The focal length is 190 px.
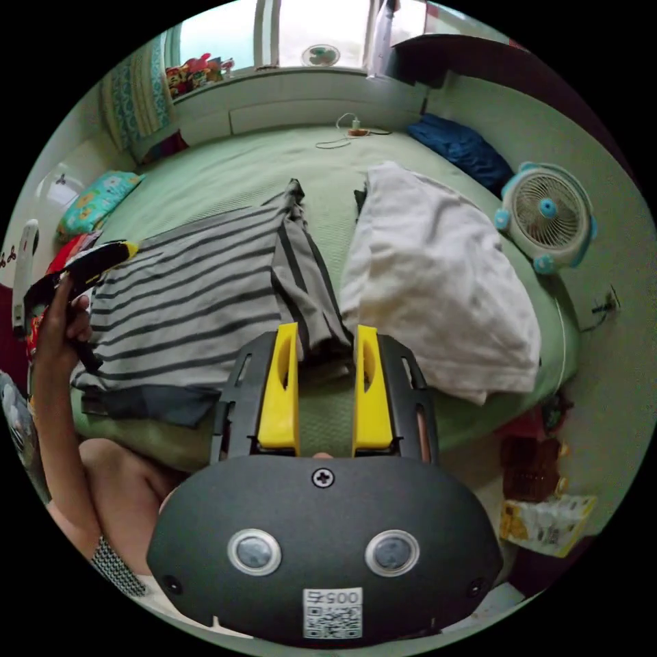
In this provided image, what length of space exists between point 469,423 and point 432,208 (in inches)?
14.23

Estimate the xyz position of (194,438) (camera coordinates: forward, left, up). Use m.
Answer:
(0.220, 0.205, -0.162)

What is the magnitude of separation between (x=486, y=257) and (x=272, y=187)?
552 mm

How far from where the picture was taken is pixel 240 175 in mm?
501

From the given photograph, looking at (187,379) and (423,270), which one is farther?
(187,379)

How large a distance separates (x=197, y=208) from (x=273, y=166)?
0.323 m

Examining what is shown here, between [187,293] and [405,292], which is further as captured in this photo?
[187,293]

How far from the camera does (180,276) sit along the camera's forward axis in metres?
0.308

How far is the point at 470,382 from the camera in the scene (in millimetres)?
224

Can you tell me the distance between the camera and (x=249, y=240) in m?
0.314

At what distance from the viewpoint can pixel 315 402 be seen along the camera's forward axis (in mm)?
243

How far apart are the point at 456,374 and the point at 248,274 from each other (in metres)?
0.343

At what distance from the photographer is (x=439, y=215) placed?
0.256m

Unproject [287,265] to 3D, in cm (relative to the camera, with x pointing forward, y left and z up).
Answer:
(29.9, 7.0, 10.7)

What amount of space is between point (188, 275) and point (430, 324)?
0.422 meters

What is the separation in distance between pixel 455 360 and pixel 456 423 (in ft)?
0.411

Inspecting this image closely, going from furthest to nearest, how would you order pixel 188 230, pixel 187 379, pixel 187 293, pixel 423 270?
pixel 188 230
pixel 187 293
pixel 187 379
pixel 423 270

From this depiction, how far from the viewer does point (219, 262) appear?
0.994 ft

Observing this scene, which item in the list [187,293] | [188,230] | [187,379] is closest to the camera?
[187,379]

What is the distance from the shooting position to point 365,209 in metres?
0.270

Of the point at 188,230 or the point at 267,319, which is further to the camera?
the point at 188,230

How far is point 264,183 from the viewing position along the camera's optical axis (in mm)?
457

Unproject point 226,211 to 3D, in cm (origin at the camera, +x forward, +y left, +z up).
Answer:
(40.2, 27.3, 31.3)
